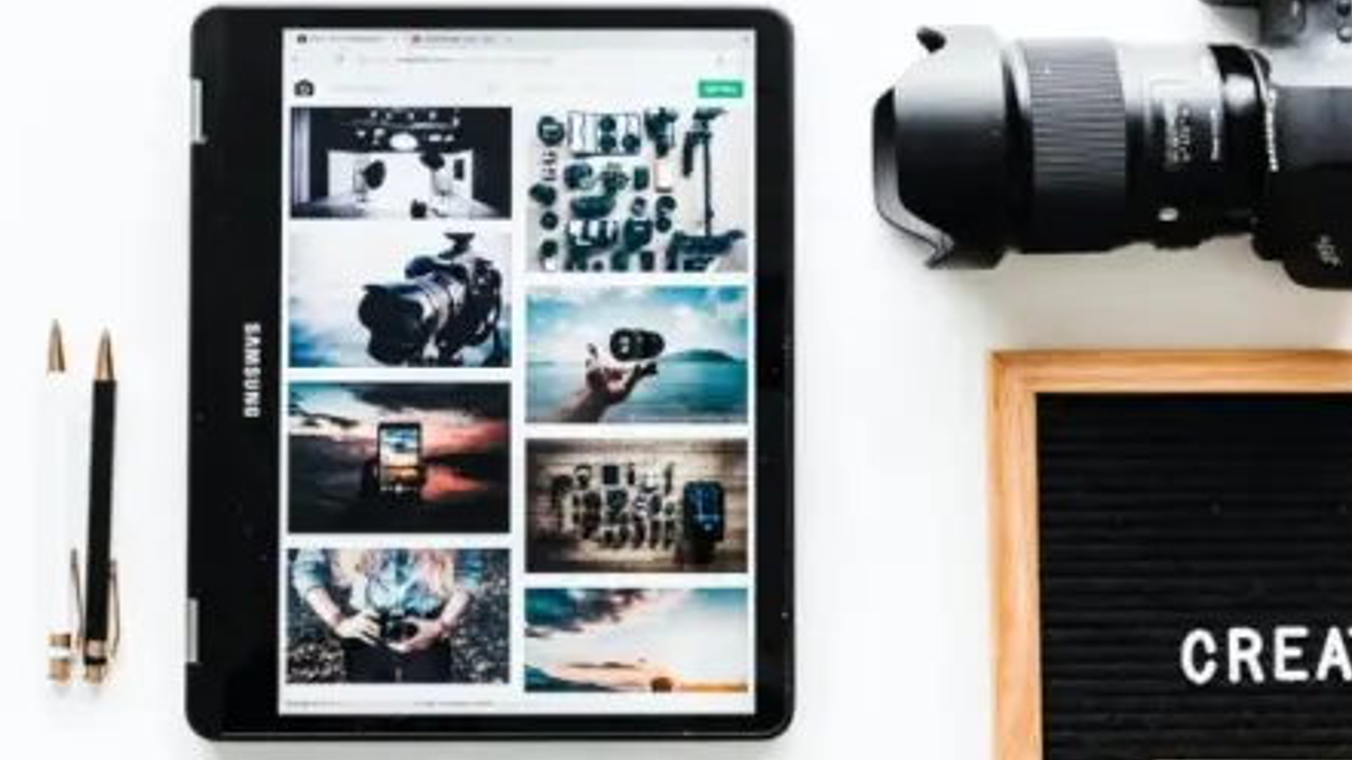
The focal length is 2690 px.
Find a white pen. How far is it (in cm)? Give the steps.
Pixel: (59, 513)
Edge pixels: (56, 323), (62, 681)
Size in the image = √((62 − 56)² + (681 − 323)²) = 358 px
Real size ≈ 14.2 cm
Depth = focal length × real size / size in the image = 2690 × 14.2 / 358 = 106.7 cm
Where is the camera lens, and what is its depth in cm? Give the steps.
Pixel: (1068, 145)
Edge pixels: (875, 151), (1264, 139)
Size in the image = √((1264 − 875)² + (151 − 139)²) = 389 px
Real size ≈ 14.7 cm
Depth = focal length × real size / size in the image = 2690 × 14.7 / 389 = 101.7 cm
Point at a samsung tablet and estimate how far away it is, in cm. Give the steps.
Pixel: (488, 372)
Edge pixels: (488, 733), (495, 10)
Size in the image = √((495 − 488)² + (733 − 10)²) = 723 px
Real size ≈ 28.7 cm
Depth = focal length × real size / size in the image = 2690 × 28.7 / 723 = 106.8 cm
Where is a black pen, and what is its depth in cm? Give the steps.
Pixel: (99, 519)
Edge pixels: (96, 681), (105, 335)
Size in the image = √((105 − 96)² + (681 − 335)²) = 346 px
Real size ≈ 13.7 cm
Depth = focal length × real size / size in the image = 2690 × 13.7 / 346 = 106.5 cm
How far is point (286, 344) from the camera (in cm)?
106.8
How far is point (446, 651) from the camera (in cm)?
106.8
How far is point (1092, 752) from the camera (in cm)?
106.5
